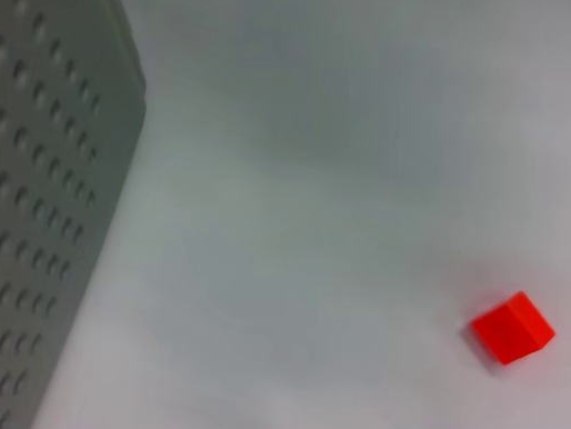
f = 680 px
> If the grey perforated storage bin near [11, 81] must end up exactly halfway across the photo, which way does it travel, right or left?
right
> With the camera turning leftward, would whatever is at the centre of the current view leave the shot earlier or later than the grey perforated storage bin near [11, 81]?
earlier
